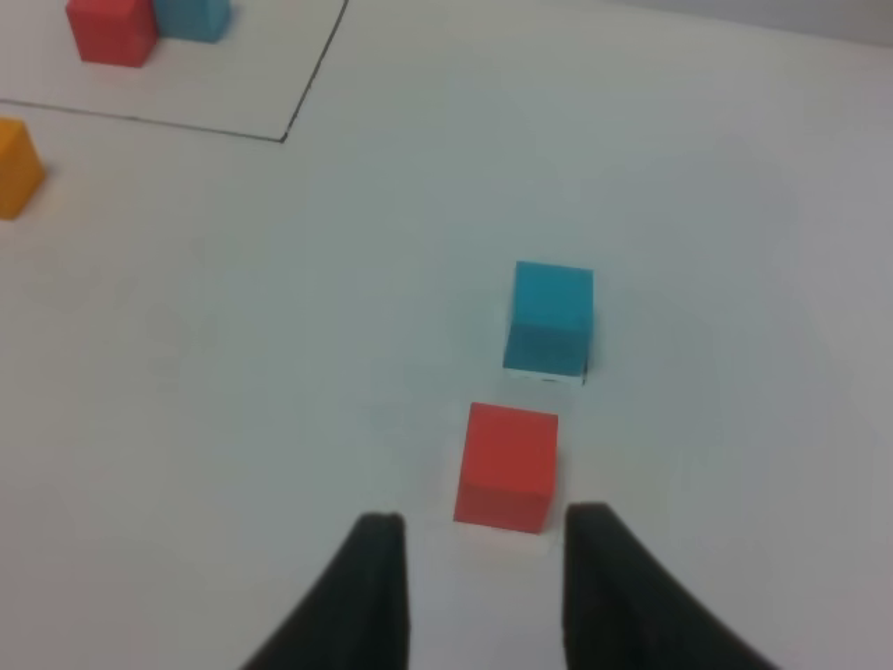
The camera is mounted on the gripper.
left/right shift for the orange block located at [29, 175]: left by 0.235 m
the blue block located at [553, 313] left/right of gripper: right
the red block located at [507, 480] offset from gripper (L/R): right by 0.022 m
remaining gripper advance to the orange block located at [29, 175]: 0.376 m
